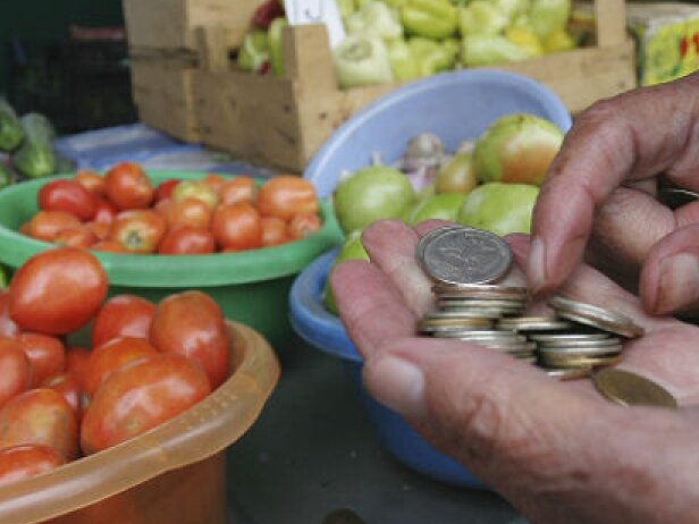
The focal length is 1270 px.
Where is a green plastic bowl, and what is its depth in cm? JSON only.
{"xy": [167, 276], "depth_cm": 94.6}
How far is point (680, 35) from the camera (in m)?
1.470
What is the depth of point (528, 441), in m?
0.614
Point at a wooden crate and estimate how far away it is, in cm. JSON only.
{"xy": [327, 107], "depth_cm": 124.7}
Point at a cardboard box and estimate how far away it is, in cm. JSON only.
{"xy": [698, 33], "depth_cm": 147.2}
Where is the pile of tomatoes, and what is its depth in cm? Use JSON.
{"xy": [171, 212], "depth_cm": 106.4}
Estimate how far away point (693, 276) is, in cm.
71.4
